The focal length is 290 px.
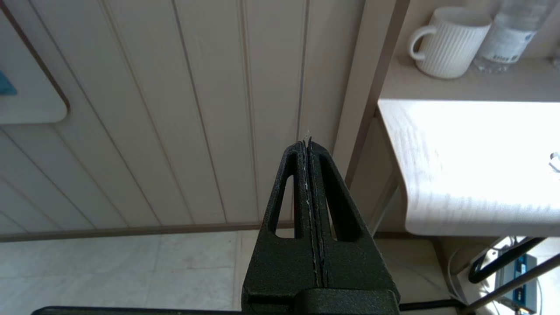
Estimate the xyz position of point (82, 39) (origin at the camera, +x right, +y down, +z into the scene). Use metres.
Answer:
(-0.406, -0.251, 0.578)

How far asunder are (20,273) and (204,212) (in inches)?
28.19

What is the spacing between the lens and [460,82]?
490mm

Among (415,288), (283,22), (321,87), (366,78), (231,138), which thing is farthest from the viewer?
(415,288)

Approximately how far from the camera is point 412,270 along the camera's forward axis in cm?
105.2

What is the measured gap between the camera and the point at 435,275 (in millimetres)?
1035

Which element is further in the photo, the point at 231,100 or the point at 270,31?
the point at 231,100

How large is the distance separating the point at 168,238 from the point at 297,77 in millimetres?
847

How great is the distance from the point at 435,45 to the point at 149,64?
1.893ft

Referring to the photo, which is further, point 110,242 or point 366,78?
point 110,242

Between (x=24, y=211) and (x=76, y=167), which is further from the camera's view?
(x=24, y=211)

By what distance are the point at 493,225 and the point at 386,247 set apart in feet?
2.659

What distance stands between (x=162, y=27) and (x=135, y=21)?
0.050m

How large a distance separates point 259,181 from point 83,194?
0.627m

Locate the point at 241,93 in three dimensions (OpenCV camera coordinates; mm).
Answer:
(-96, -165, 695)

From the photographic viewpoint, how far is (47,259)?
3.582 ft

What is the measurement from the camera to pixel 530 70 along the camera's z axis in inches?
20.27

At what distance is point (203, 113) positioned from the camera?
2.416 feet

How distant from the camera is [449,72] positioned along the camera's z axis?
49.3 cm

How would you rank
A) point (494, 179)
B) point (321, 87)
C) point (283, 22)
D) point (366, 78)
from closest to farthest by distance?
point (494, 179) < point (366, 78) < point (283, 22) < point (321, 87)

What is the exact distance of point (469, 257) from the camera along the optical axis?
97.2 centimetres

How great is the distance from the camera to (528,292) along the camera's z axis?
0.961 m

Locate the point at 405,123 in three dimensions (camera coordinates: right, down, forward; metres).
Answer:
(0.185, -0.056, 0.421)
